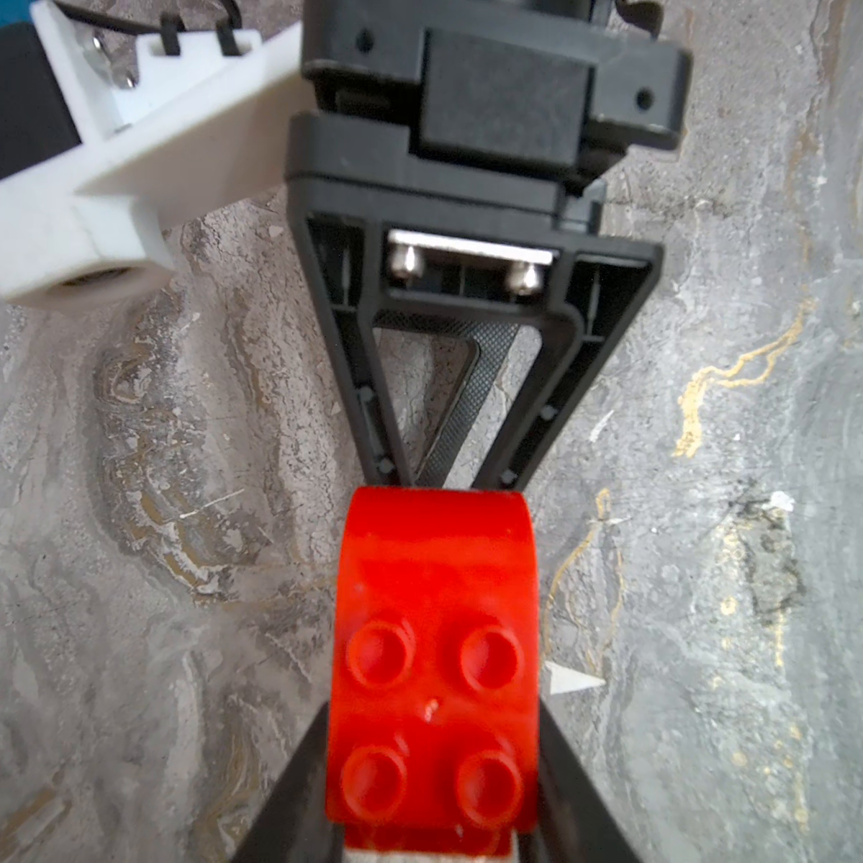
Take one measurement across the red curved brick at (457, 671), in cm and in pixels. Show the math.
Actual size ≈ 3.0 cm
Edges: (333, 665), (538, 675)
Size in pixels = √((538 − 333)² + (675 − 665)²) = 205 px
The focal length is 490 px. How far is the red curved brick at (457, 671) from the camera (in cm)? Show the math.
Depth = focal length × actual size ÷ size in pixels = 490 × 3.0 ÷ 205 = 7.2 cm
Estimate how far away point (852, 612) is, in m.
0.161
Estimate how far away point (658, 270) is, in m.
0.087
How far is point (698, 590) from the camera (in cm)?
16.6
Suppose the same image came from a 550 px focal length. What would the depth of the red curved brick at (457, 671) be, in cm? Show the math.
Depth = focal length × actual size ÷ size in pixels = 550 × 3.0 ÷ 205 = 8.0 cm
